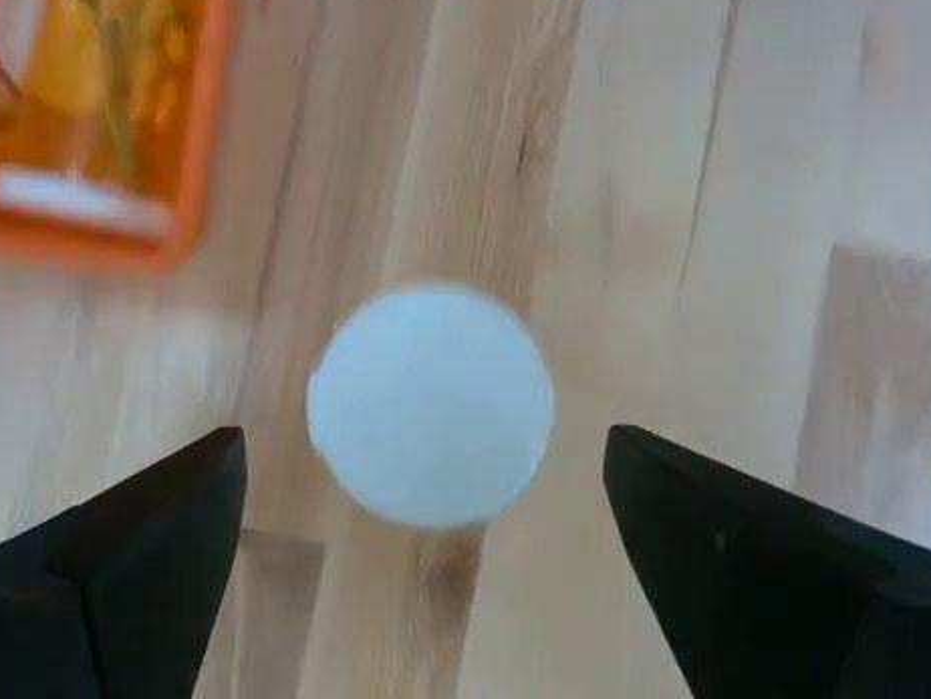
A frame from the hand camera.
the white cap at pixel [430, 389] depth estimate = 120 millimetres
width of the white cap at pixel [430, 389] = 44 millimetres
